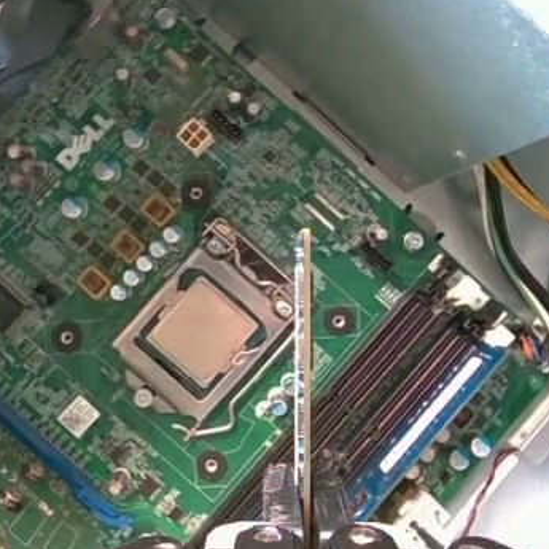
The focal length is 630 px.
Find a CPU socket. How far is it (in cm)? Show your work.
Location: (214, 323)
Opposite edges: (156, 395), (267, 260)
Apparent span = sqrt((267 - 156)**2 + (395 - 260)**2) = 175 px
Real span ~ 6.7 cm
Distance = focal length * real span / apparent span = 630 * 6.7 / 175 = 24.1 cm
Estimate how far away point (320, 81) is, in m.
0.227
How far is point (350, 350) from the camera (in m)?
0.250
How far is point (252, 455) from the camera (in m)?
0.248
